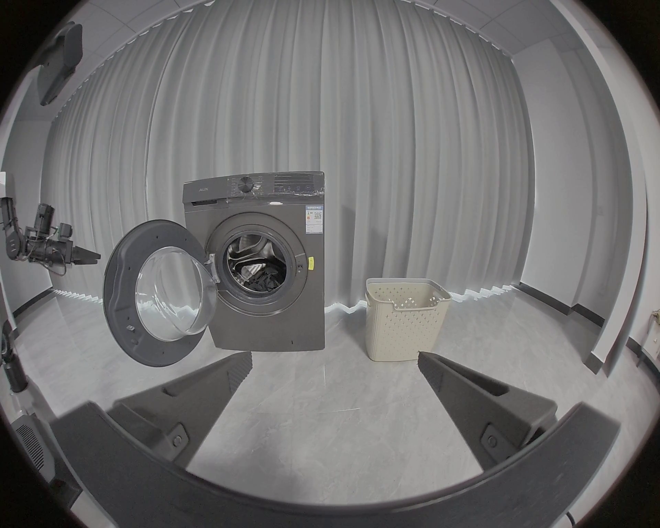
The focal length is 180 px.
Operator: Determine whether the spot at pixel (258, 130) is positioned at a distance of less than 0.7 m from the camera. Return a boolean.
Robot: False
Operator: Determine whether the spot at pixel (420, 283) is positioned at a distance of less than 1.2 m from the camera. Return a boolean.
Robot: True
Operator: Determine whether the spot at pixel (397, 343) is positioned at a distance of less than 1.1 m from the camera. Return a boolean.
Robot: True
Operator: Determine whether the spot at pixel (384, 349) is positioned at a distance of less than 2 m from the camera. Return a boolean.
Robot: True
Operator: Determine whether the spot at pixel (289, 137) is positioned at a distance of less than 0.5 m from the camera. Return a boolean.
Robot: False
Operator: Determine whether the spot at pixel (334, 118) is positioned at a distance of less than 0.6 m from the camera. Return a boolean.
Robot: False
